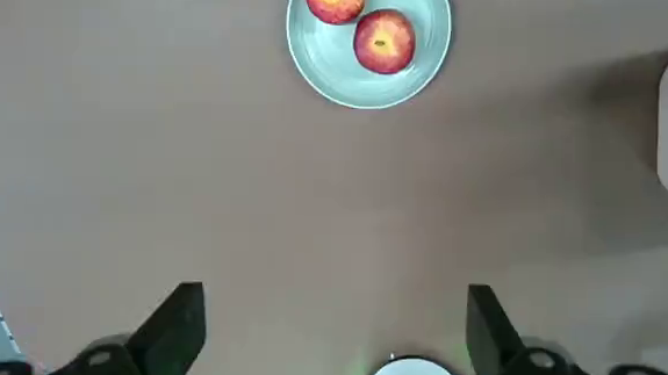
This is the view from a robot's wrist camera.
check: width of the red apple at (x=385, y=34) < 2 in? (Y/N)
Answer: N
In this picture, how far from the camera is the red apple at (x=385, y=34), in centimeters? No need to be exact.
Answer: ~50 cm
